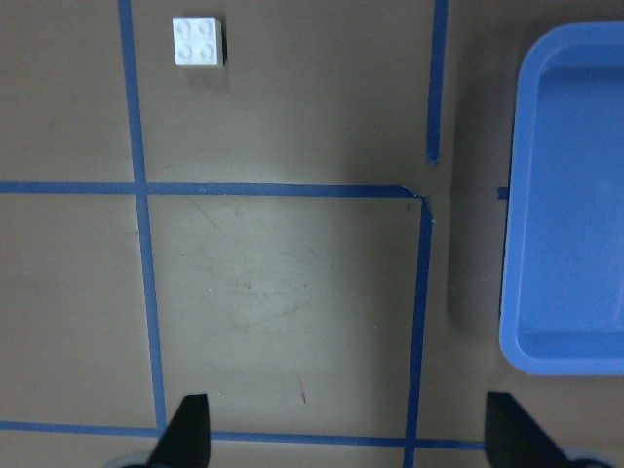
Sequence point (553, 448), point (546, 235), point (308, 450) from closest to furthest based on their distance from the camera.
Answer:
point (553, 448) → point (546, 235) → point (308, 450)

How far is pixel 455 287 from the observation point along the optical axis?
394mm

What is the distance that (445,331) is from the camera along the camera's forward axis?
40.5 cm

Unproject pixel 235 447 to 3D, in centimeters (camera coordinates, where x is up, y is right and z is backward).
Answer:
(-20.9, -7.8, -44.8)

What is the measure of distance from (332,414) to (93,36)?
0.389 meters

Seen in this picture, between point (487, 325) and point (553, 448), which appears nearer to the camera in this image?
point (553, 448)

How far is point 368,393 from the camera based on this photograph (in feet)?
1.396

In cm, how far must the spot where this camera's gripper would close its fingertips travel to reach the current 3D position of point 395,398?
28.9

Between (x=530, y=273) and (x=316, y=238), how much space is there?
7.29 inches

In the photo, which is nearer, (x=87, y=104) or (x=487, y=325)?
(x=87, y=104)

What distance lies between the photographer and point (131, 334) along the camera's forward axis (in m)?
0.422

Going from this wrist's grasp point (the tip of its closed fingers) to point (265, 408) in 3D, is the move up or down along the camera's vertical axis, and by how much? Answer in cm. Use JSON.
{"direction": "down", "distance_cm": 10.8}

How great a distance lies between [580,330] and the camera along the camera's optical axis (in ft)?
1.299

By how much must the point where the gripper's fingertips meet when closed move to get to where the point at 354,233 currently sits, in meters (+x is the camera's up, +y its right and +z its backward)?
(0.059, 0.022, -0.226)

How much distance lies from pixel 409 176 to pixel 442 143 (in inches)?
1.44

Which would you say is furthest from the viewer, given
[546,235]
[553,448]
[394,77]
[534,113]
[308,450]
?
[308,450]

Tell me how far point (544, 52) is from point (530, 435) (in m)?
0.282

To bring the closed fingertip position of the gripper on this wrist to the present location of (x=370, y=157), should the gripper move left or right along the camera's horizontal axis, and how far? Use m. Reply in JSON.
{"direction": "right", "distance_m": 0.034}

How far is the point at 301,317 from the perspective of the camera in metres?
0.409

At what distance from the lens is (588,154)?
35.7 cm

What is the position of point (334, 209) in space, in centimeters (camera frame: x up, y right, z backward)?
(2.3, 1.7, -38.2)

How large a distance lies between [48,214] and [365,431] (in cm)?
35.3

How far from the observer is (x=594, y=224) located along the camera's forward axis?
1.219 ft

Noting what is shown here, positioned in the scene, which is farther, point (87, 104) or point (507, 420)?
point (87, 104)

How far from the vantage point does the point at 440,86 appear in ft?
1.156

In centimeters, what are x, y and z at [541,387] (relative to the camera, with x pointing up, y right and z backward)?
(-14.0, 20.9, -41.5)

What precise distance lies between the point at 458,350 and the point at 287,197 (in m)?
0.207
